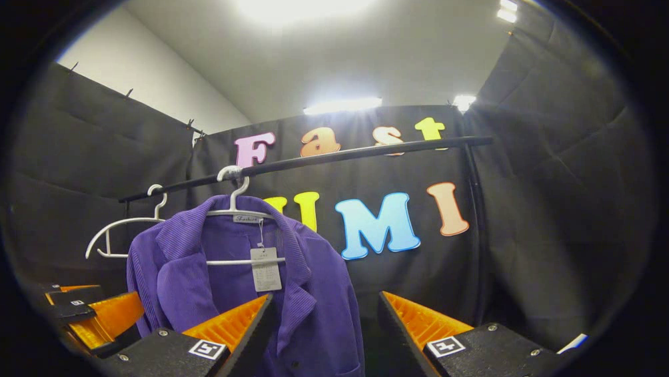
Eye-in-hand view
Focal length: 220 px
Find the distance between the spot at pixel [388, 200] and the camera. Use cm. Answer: 98.7 centimeters.
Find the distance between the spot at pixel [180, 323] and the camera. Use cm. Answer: 19.3 centimeters.
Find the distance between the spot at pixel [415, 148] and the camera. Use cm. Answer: 33.3 centimeters.
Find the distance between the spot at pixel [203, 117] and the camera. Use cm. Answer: 221.5 centimeters.
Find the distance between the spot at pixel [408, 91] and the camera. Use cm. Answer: 276.9 centimeters.
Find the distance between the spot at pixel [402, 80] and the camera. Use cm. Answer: 255.8 centimeters.
